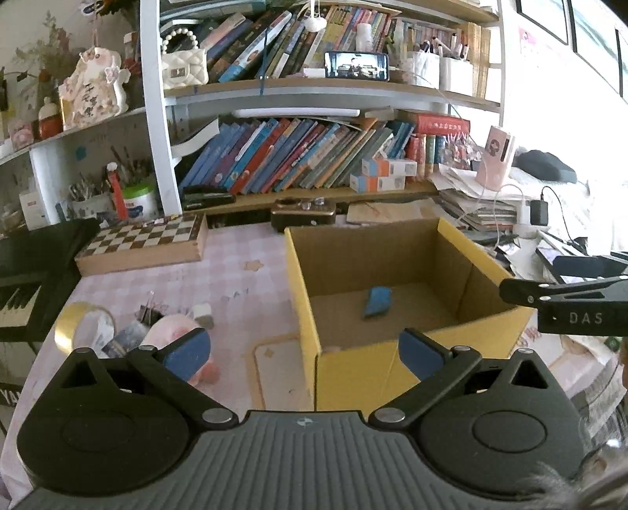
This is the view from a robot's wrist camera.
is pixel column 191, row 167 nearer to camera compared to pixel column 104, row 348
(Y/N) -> N
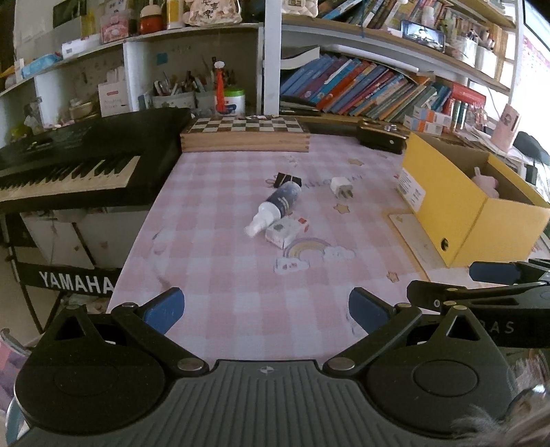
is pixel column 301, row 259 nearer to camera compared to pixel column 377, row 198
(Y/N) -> Y
